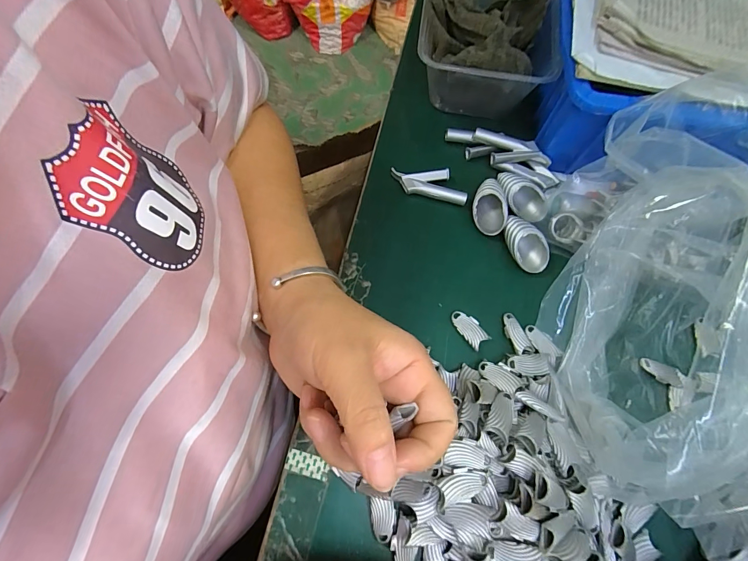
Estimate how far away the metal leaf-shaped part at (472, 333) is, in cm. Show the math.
Edges: (454, 311), (481, 342)
Physical span ~ 3.0 cm
Span in pixels = sqrt((481 - 454)**2 + (342 - 311)**2) = 41 px
Focal length ~ 360 px
Distance from the camera = focal length * physical span / span in pixels = 360 * 3.0 / 41 = 26.3 cm
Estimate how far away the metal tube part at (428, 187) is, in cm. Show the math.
Edges: (393, 177), (467, 194)
Physical span ~ 6.3 cm
Span in pixels = sqrt((467 - 393)**2 + (194 - 177)**2) = 76 px
Distance from the camera = focal length * physical span / span in pixels = 360 * 6.3 / 76 = 29.8 cm
